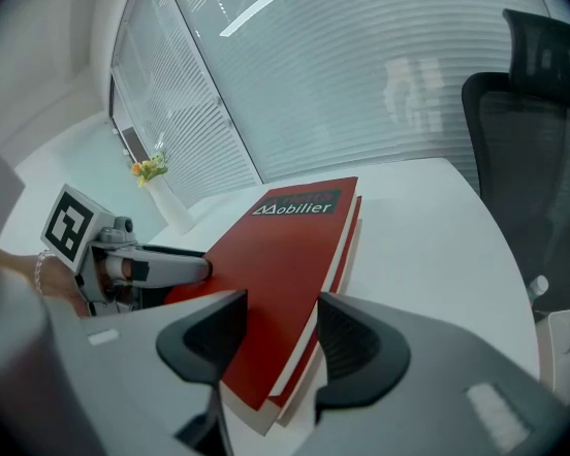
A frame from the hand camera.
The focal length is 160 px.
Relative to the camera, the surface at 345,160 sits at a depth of 43.1 cm.
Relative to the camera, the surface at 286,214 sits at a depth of 20.2 cm.
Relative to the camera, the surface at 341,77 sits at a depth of 28.0 cm.
